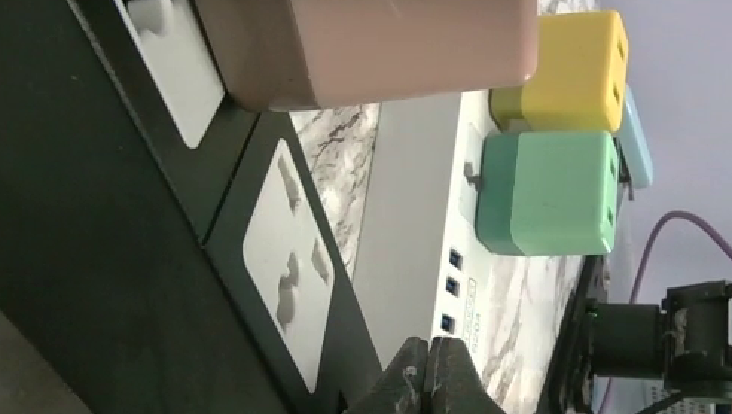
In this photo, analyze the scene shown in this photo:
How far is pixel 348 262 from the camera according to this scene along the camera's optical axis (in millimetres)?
212

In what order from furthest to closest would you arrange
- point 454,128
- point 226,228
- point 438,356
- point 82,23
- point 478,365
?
point 478,365, point 454,128, point 438,356, point 226,228, point 82,23

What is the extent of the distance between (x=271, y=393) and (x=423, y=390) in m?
0.025

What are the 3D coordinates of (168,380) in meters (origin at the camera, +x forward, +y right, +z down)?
(0.094, -0.028, 0.025)

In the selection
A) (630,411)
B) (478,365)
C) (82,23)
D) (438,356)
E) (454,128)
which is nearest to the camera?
(82,23)

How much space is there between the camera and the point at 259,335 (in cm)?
9.5

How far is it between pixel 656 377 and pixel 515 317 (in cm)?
18.3

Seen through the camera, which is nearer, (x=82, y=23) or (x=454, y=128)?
(x=82, y=23)

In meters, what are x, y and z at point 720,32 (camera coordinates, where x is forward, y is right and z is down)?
(0.614, 0.355, -0.177)

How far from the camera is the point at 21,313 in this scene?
3.40 inches

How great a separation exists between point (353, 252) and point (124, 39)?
5.68 inches

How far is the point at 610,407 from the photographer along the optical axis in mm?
556

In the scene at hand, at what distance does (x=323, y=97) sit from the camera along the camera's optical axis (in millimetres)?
94

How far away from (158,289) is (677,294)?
0.464 meters

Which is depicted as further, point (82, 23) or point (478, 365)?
point (478, 365)

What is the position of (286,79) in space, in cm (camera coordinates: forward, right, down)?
(9.3, -1.0, -1.7)

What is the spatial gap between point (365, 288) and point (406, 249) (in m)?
0.018

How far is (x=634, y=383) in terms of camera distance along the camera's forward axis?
1.848 ft

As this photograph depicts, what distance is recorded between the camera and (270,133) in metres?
0.110

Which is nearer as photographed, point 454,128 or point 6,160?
point 6,160

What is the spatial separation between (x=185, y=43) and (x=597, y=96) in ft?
0.551

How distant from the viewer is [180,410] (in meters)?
0.097

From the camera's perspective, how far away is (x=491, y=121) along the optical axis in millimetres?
243
